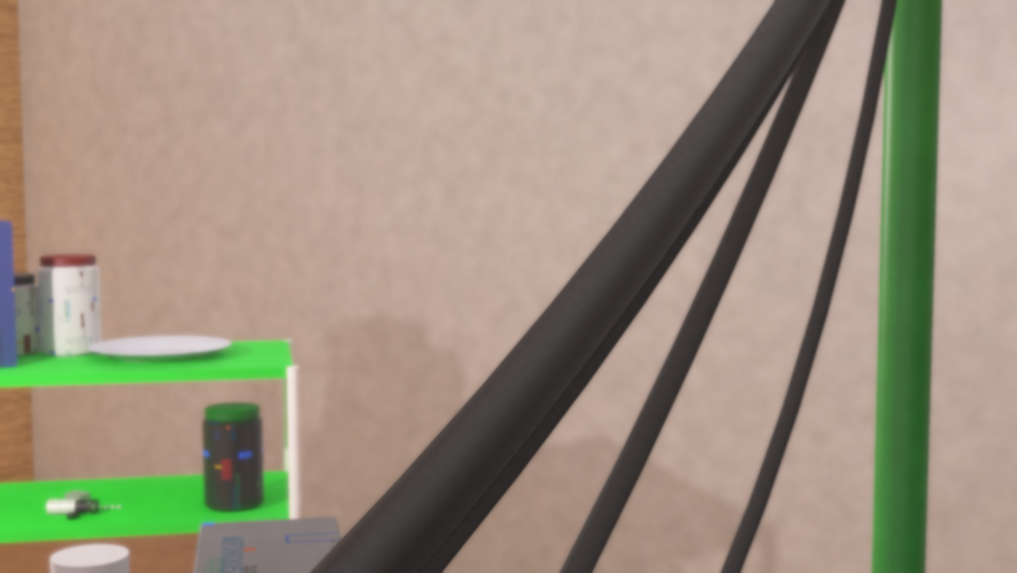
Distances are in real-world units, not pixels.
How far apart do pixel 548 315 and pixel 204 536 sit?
347 mm

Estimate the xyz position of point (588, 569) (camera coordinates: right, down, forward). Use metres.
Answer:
(0.015, 0.053, 0.249)

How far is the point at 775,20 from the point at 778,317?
9.390ft

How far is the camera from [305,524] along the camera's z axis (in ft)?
1.842

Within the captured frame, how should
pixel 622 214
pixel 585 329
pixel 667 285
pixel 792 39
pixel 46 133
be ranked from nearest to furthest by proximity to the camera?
pixel 585 329
pixel 622 214
pixel 792 39
pixel 667 285
pixel 46 133

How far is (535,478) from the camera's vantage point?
3.540 metres

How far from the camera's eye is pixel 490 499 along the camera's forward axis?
0.218m

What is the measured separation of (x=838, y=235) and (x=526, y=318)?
315.6 centimetres

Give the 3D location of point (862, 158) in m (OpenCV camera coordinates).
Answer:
(0.100, -0.036, 0.372)

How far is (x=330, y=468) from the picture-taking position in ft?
12.969

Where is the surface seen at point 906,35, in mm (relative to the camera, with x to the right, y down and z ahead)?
(123, -77, 406)

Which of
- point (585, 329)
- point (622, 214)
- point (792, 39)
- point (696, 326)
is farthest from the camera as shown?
point (792, 39)

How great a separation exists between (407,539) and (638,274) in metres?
0.079

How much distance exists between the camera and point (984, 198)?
2831 millimetres

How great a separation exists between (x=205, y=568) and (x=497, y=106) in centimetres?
307.2

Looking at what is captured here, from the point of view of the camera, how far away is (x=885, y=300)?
0.417 metres

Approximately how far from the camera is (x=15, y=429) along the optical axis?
4690mm

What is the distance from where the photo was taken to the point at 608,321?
24.4cm

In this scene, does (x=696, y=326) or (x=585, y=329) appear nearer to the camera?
(x=585, y=329)

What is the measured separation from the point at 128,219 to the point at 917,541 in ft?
13.781

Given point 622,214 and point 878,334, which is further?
point 878,334

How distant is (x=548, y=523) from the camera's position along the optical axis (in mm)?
3529

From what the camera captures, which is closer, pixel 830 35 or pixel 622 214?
pixel 622 214
